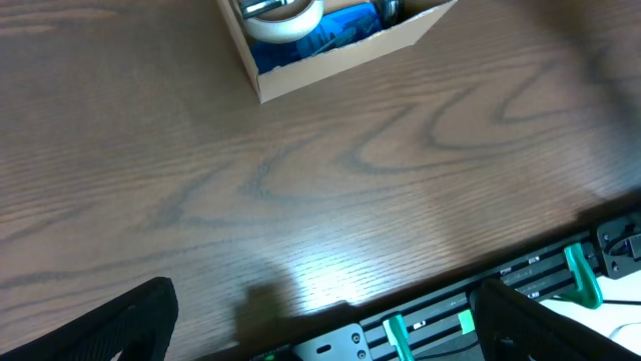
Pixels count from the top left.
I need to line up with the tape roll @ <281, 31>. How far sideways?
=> 1.6 in to the left
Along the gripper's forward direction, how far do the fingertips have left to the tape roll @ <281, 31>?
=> Roughly 10.9 in
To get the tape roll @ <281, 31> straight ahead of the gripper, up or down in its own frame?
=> Up
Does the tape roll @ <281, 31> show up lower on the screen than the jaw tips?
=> No
